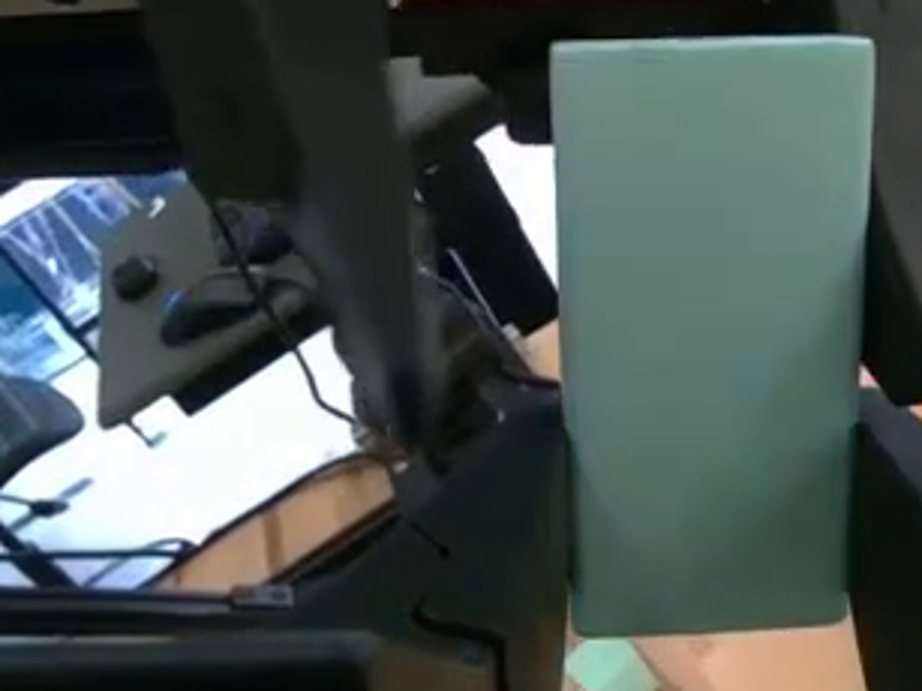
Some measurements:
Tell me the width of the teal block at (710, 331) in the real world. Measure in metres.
~0.029 metres.
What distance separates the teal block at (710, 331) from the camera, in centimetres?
~9.5 centimetres.
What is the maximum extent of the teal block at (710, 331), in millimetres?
~61 millimetres.
